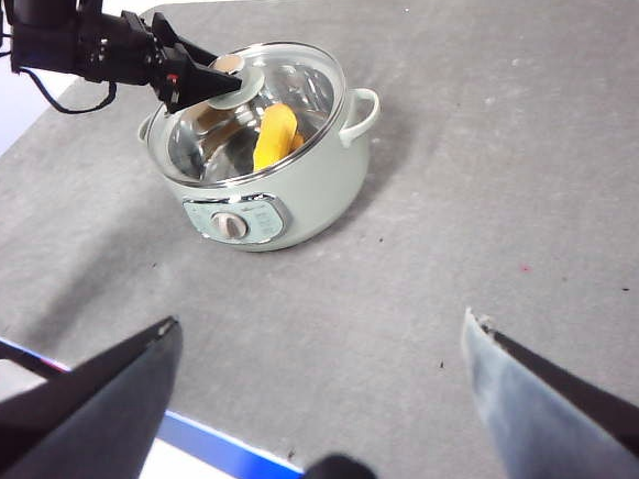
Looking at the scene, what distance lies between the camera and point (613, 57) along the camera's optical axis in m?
0.627

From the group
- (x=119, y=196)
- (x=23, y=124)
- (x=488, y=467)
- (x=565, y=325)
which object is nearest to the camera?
(x=488, y=467)

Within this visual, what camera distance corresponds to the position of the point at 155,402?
0.112 meters

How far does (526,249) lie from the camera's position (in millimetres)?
507

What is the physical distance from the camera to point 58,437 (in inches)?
3.10

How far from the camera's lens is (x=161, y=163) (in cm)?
56.1

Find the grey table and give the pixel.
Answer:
[498, 169]

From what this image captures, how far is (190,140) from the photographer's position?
0.623 m

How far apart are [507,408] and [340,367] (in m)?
0.393

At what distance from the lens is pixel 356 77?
756 millimetres

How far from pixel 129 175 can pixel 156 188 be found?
0.068 meters

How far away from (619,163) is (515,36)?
0.899ft

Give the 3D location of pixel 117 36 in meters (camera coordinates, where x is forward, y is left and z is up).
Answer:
(0.442, 0.178, 0.179)

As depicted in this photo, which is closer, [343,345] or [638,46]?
[343,345]

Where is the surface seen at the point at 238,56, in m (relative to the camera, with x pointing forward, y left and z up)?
(0.522, 0.085, 0.193)

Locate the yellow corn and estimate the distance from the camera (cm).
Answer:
[276,135], 60.0 cm

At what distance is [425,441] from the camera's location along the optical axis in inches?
16.93

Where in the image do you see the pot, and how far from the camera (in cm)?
(312, 197), 52.9 cm

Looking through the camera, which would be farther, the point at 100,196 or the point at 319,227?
the point at 100,196

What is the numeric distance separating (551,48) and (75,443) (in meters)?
0.747
